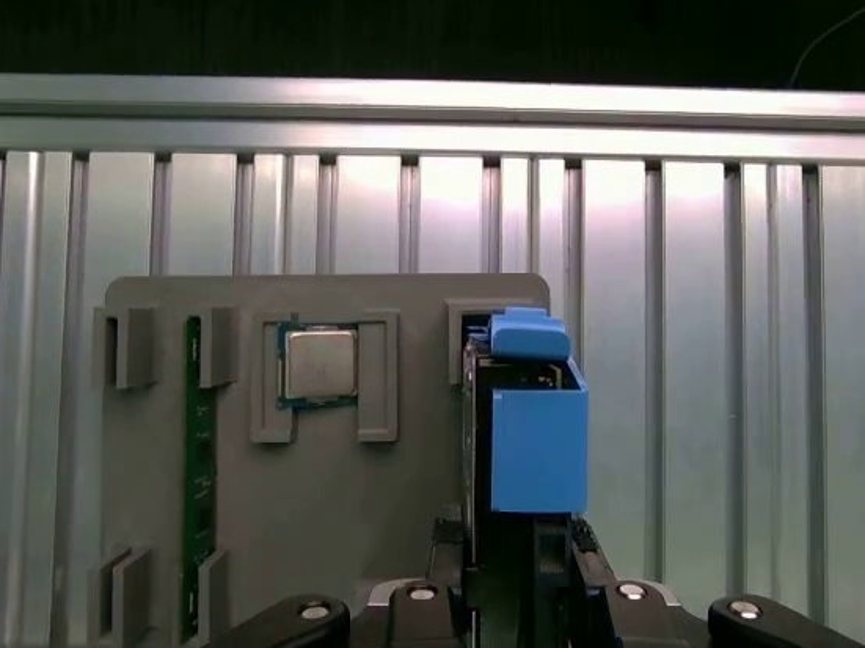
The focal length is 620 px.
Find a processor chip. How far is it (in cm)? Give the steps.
Position in the image: (319, 363)
Edges: (320, 327), (320, 400)
Size in pixels = 400 − 327 = 73 px
Actual size ≈ 3.3 cm
Depth = focal length × actual size ÷ size in pixels = 620 × 3.3 ÷ 73 = 28.0 cm
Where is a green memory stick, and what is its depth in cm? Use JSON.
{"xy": [195, 477], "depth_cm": 26.3}
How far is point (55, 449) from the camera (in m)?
0.286
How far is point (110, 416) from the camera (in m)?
0.279
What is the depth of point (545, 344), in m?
0.138
